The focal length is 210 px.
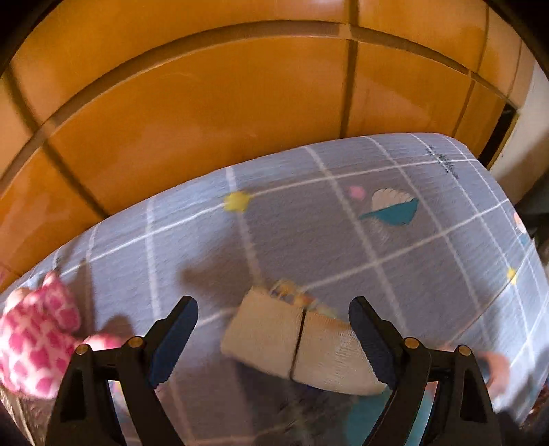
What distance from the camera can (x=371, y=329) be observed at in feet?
0.267

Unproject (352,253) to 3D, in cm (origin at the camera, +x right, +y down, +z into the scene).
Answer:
(7.3, 1.2, 18.3)

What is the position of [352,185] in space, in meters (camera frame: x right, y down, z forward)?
(0.090, -0.061, 0.221)

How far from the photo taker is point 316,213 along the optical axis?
20.5 cm

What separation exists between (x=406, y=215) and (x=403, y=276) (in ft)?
0.243

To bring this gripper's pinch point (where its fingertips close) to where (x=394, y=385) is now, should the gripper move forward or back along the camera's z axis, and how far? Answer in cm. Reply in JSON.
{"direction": "back", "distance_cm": 7.9}

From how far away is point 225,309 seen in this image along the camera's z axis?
165mm

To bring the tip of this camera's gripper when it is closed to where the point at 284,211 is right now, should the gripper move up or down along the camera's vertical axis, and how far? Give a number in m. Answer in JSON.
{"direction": "up", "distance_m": 0.063}

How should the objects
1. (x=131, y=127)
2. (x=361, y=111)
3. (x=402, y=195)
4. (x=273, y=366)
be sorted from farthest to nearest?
(x=361, y=111) → (x=402, y=195) → (x=131, y=127) → (x=273, y=366)

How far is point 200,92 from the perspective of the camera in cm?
17.4

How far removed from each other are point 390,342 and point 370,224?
0.148 m

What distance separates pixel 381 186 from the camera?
22.0 cm

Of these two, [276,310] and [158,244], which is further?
[158,244]

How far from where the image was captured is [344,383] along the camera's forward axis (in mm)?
108

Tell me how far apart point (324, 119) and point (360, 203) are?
137 millimetres

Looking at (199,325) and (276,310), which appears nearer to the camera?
(276,310)

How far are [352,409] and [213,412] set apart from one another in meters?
0.109

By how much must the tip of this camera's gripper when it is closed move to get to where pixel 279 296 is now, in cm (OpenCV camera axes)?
(0.6, 1.2, 3.8)

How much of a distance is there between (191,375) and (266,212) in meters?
0.166

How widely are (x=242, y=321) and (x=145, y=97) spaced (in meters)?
0.233

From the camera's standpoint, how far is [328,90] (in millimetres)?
214

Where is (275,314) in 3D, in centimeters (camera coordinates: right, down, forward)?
(0.2, 5.1, 13.7)

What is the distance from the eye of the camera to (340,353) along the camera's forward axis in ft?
0.383

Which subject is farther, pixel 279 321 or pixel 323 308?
pixel 323 308

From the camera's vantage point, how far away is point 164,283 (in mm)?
178

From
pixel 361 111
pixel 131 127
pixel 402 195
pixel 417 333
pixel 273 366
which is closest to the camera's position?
pixel 273 366

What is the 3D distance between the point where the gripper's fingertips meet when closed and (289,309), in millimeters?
19
